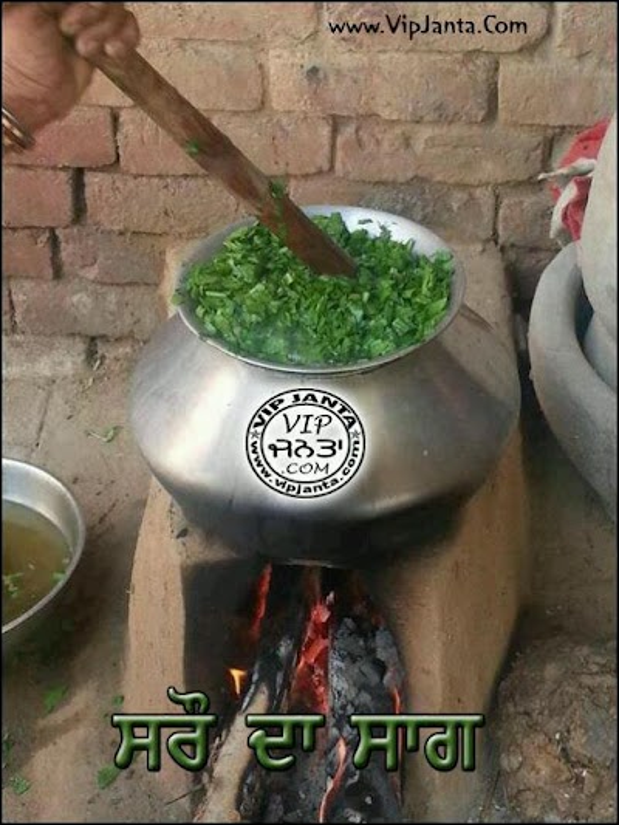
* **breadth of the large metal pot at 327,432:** 0.31 m
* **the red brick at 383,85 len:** 0.25 m
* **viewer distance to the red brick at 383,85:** 2.04 m
